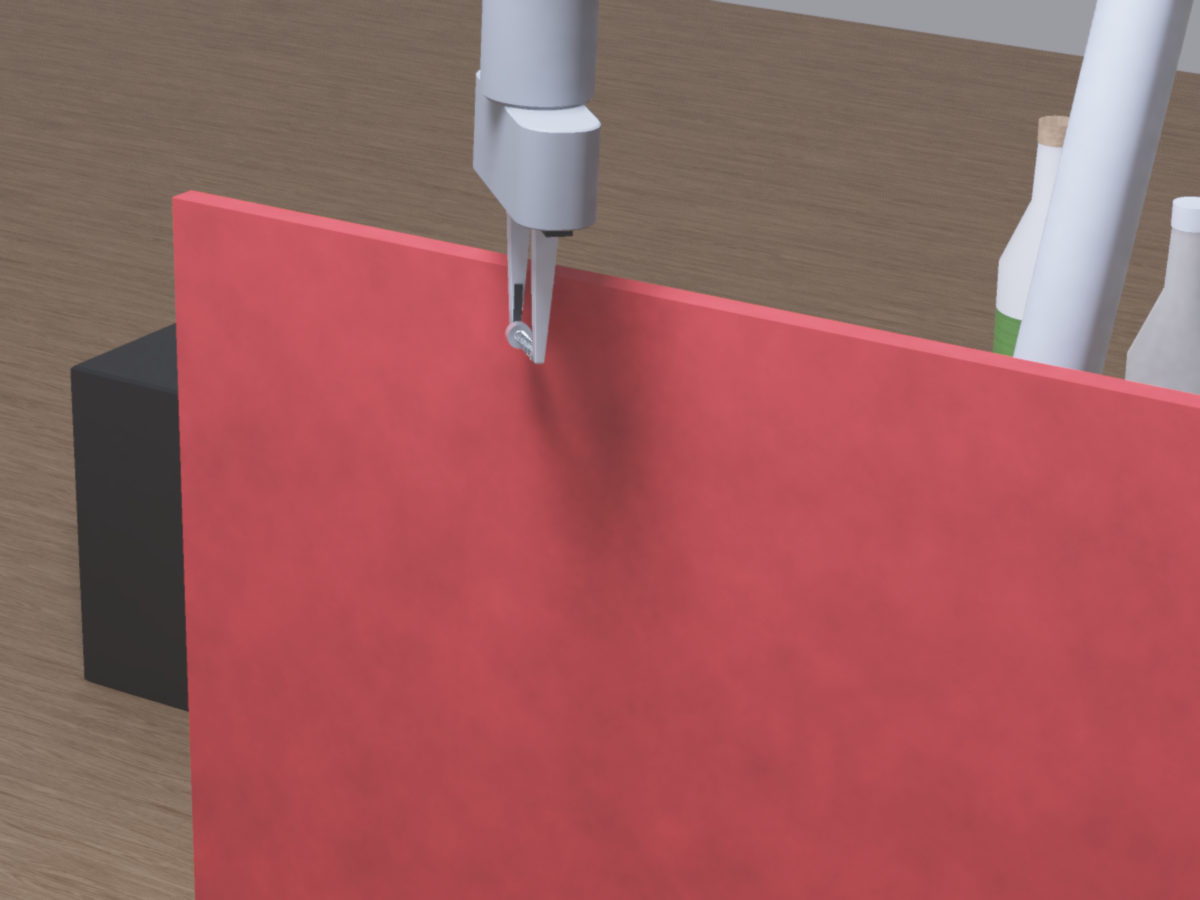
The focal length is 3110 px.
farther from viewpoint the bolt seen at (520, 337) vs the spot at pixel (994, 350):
spot at pixel (994, 350)
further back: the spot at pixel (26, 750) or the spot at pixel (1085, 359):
spot at pixel (26, 750)
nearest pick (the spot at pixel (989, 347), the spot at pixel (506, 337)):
spot at pixel (506, 337)
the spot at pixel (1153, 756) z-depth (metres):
1.77
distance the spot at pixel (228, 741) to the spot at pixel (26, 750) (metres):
1.67
